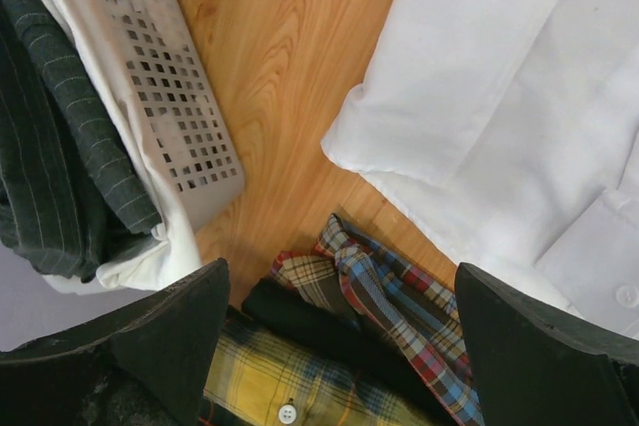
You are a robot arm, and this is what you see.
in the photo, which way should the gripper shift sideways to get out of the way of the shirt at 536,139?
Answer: left
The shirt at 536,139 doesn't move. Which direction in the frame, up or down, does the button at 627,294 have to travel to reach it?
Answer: up
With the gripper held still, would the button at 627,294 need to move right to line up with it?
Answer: Nope.
